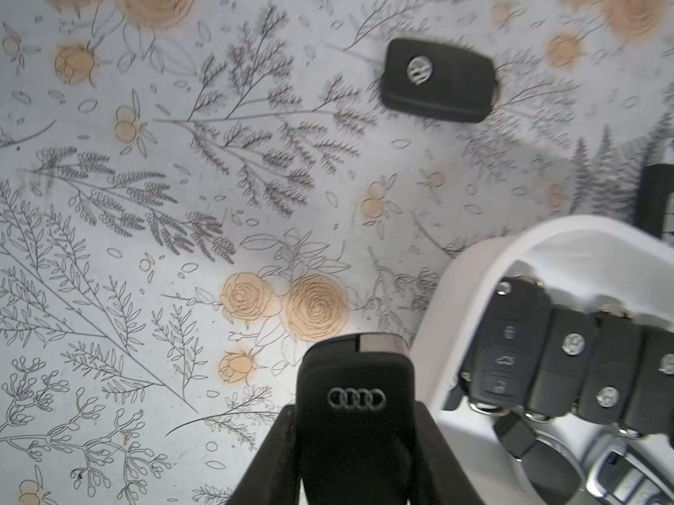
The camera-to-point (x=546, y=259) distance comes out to 17.2 cm.
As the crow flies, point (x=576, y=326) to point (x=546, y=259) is 3.9 cm.
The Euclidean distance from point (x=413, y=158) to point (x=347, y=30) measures 7.7 cm.
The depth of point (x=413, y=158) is 16.8 cm.
